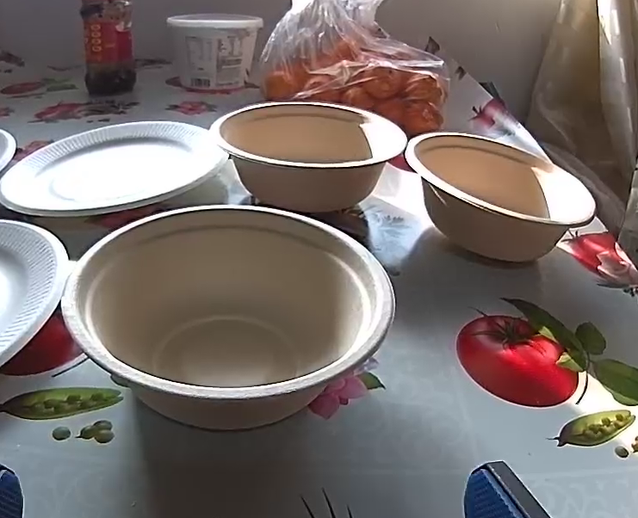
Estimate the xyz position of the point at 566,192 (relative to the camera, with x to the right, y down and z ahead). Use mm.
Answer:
(178, -50, 348)

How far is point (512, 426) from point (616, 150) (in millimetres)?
613

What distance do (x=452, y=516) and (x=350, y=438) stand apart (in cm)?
5.3

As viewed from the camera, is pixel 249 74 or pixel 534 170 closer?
pixel 534 170

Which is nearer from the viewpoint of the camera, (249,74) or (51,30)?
(249,74)

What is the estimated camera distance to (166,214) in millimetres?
251

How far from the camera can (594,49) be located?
0.670m

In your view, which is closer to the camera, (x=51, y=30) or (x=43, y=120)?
(x=43, y=120)

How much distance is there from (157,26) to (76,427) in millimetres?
690

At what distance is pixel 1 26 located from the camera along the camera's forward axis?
2.228 feet

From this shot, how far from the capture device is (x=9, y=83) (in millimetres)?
664

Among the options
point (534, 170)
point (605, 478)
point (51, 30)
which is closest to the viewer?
point (605, 478)

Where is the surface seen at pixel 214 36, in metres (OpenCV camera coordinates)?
(-0.113, -0.263, 0.574)

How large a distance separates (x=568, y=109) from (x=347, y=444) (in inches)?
29.28

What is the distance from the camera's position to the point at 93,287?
0.206 metres

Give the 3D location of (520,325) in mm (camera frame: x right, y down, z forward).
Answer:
(114, 35, 281)

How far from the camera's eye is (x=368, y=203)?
1.262 ft

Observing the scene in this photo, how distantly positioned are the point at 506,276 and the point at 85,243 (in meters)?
0.263

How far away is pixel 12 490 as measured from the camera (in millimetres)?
91

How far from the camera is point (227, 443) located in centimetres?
19.6

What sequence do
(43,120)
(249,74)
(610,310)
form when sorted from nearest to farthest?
1. (610,310)
2. (43,120)
3. (249,74)

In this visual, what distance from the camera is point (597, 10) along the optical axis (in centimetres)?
63.3

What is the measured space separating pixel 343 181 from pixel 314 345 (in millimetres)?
118
